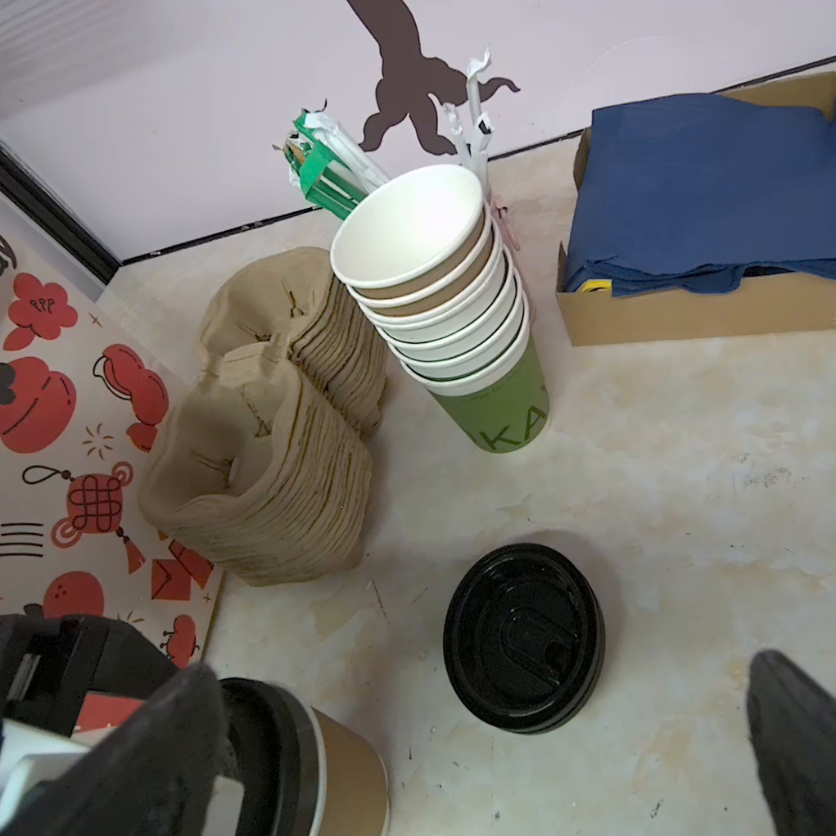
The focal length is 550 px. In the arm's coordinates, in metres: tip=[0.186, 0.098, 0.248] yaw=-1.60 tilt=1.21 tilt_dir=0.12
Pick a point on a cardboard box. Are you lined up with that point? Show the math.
Cardboard box: at (785, 301)
Spot straight below the gripper: (672, 822)
Offset right in the image ~ 0.131 m
Offset up in the image ~ 0.250 m
Image right, in the arm's axes = (cos(yaw), sin(yaw)) = (cos(-1.60), sin(-1.60)) = (-0.029, -1.000)
Image up, in the arm's axes = (-sin(yaw), cos(yaw)) = (1.000, -0.029)
Move = offset right * image right + offset up * image up = 0.131 * (-0.029, -1.000) + 0.250 * (1.000, -0.029) = (0.246, -0.138) m
Target = tip + move = (0.186, 0.098) + (0.246, -0.138) = (0.432, -0.040) m
Length of the move = sqrt(0.246**2 + (-0.138)**2) = 0.282 m
Lined up (within 0.02 m)? 0.282 >= 0.02, so no
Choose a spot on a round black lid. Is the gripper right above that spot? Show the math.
Round black lid: at (523, 622)
Spot straight below the gripper: (672, 822)
Offset right in the image ~ -0.064 m
Offset up in the image ~ 0.087 m
Image right, in the arm's axes = (cos(yaw), sin(yaw)) = (cos(-1.60), sin(-1.60)) = (-0.029, -1.000)
Image up, in the arm's axes = (-sin(yaw), cos(yaw)) = (1.000, -0.029)
Move = offset right * image right + offset up * image up = -0.064 * (-0.029, -1.000) + 0.087 * (1.000, -0.029) = (0.089, 0.061) m
Target = tip + move = (0.186, 0.098) + (0.089, 0.061) = (0.275, 0.159) m
Length of the move = sqrt(0.089**2 + 0.061**2) = 0.108 m
Lined up (within 0.02 m)? 0.108 >= 0.02, so no
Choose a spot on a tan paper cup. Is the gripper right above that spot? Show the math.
Tan paper cup: at (463, 308)
Spot straight below the gripper: (672, 822)
Offset right in the image ~ -0.045 m
Offset up in the image ~ 0.189 m
Image right, in the arm's axes = (cos(yaw), sin(yaw)) = (cos(-1.60), sin(-1.60)) = (-0.029, -1.000)
Image up, in the arm's axes = (-sin(yaw), cos(yaw)) = (1.000, -0.029)
Move = offset right * image right + offset up * image up = -0.045 * (-0.029, -1.000) + 0.189 * (1.000, -0.029) = (0.190, 0.040) m
Target = tip + move = (0.186, 0.098) + (0.190, 0.040) = (0.376, 0.138) m
Length of the move = sqrt(0.190**2 + 0.040**2) = 0.194 m
Lined up (within 0.02 m)? 0.194 >= 0.02, so no
